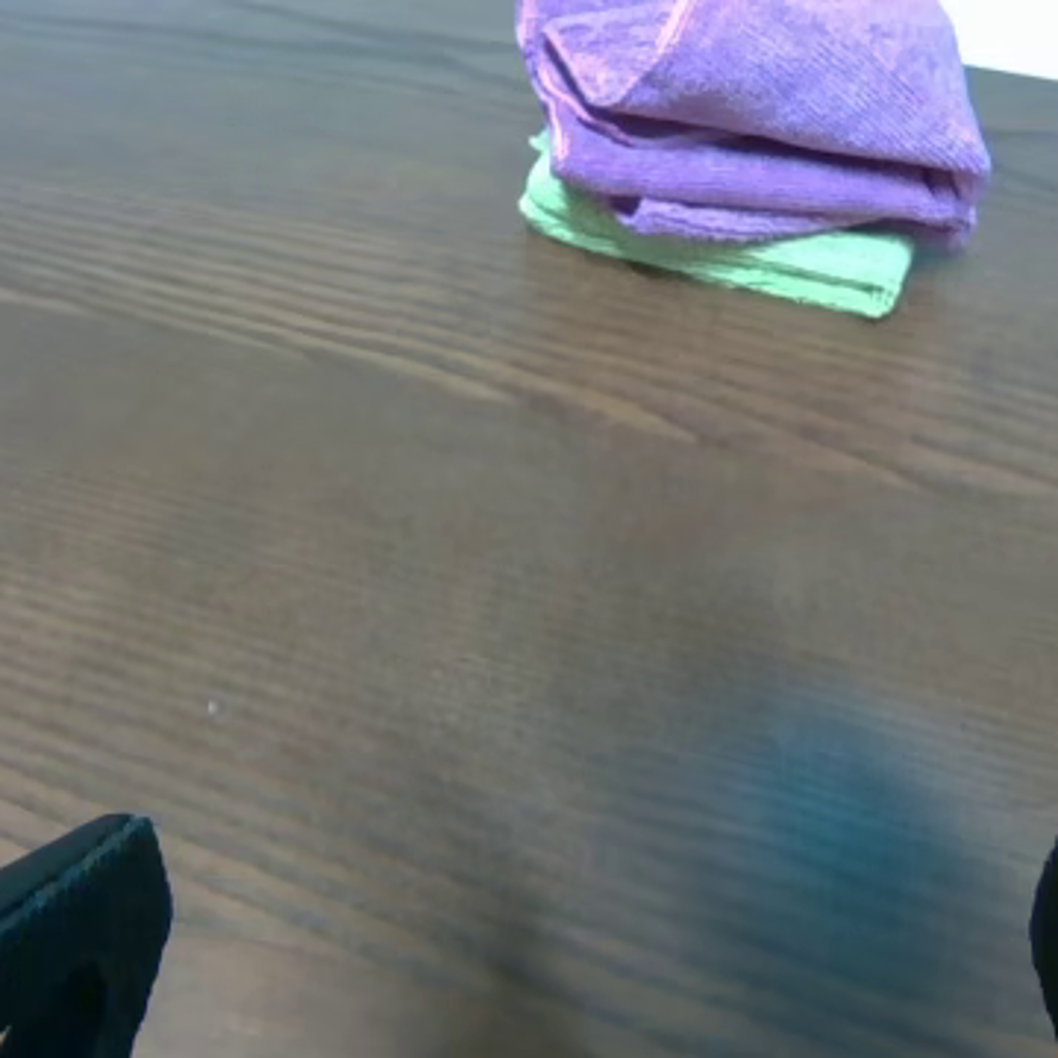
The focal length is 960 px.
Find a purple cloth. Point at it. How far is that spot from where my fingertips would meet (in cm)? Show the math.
Where the fingertips would meet: at (582, 868), depth ≈ 9.5 cm
Purple cloth: at (765, 119), depth ≈ 30.4 cm
Forward = object depth - fingertip depth = 30.4 - 9.5 = 20.9 cm
Right of the fingertips ≈ 5.6 cm
Down from the fingertips ≈ -16.5 cm
Distance = √(forward² + right² + down²) = √(20.9² + 5.6² + (-16.5)²) = 27.2 cm
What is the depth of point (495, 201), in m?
0.404
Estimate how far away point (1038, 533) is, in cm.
29.8
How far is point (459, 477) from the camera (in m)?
0.297
